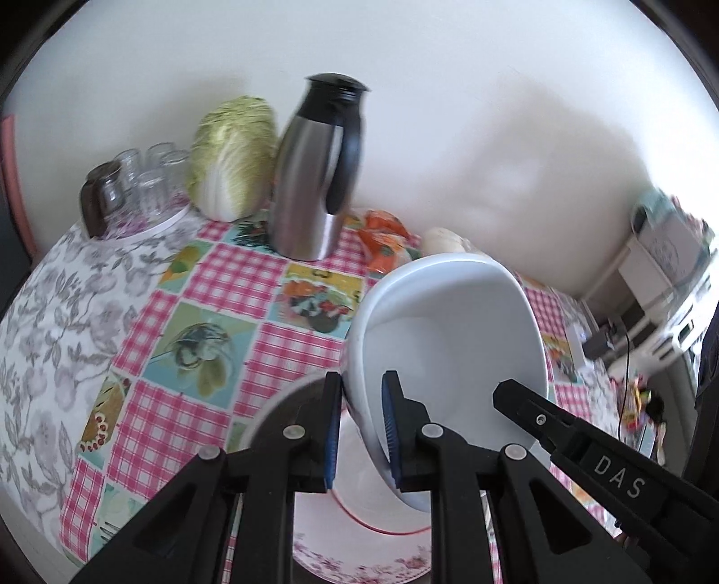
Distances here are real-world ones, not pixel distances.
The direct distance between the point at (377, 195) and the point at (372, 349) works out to 18.4in.
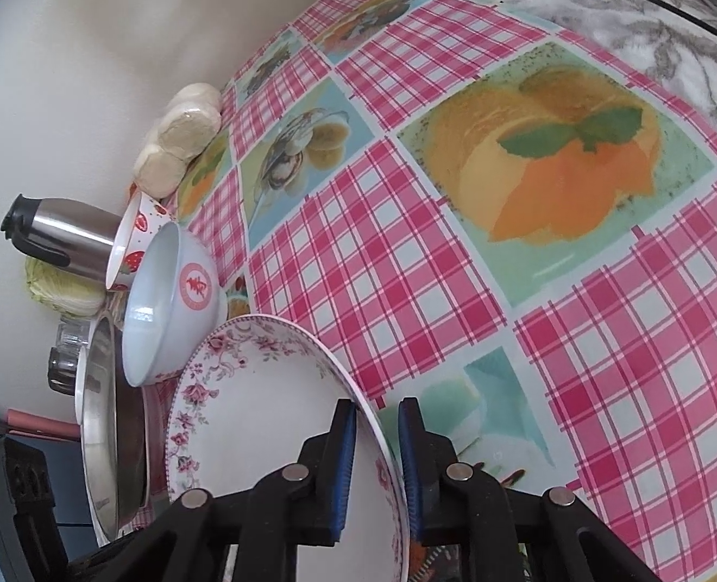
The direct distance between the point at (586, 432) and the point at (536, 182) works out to 3.8in.
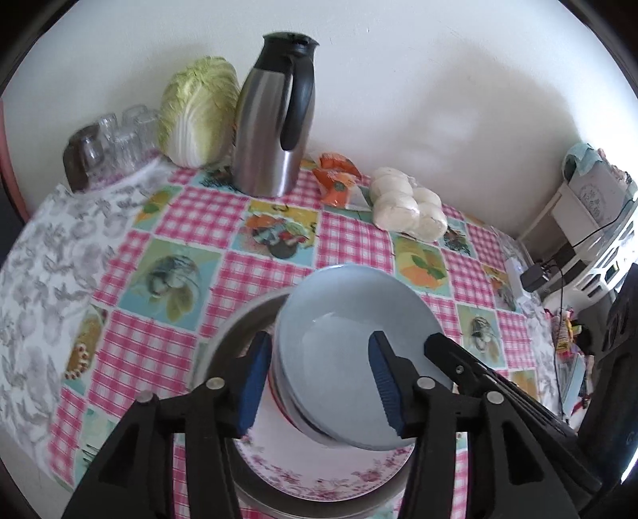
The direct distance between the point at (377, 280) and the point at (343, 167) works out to 14.3in.
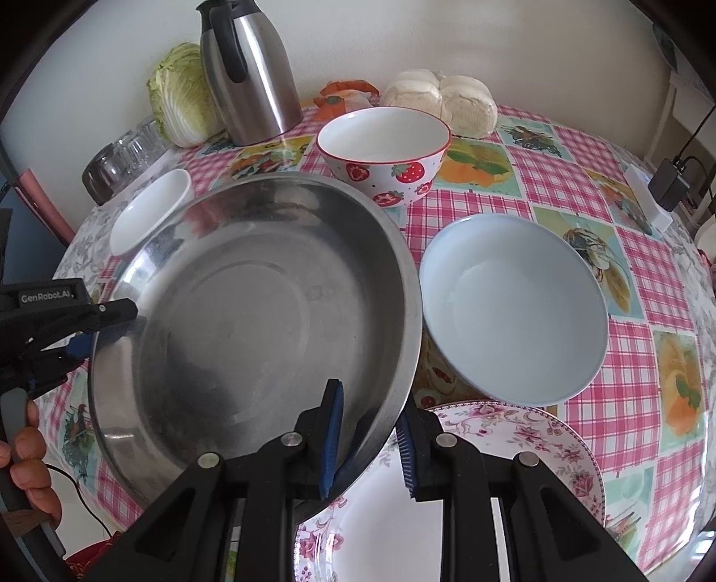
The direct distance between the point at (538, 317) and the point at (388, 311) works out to 3.8in.
